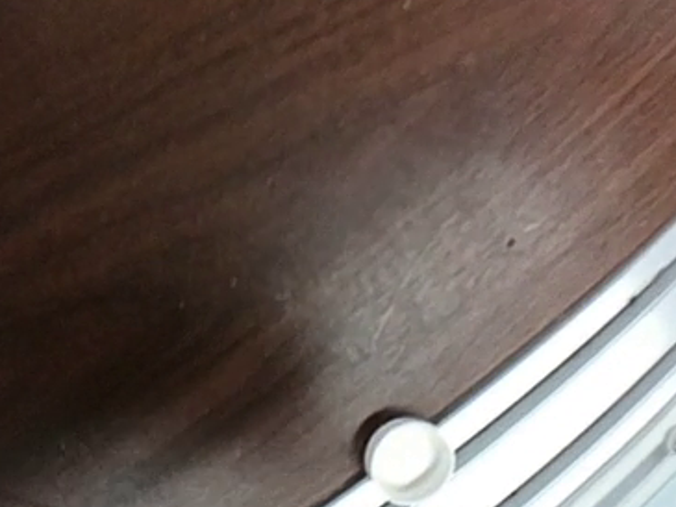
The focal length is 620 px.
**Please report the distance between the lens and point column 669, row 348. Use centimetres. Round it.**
22 centimetres

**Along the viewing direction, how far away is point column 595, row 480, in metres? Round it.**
0.21 metres

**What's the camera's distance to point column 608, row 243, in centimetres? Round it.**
21 centimetres

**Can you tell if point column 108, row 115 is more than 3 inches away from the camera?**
Yep

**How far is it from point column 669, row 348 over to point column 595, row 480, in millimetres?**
58 millimetres

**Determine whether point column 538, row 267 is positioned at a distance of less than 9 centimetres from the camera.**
Nope

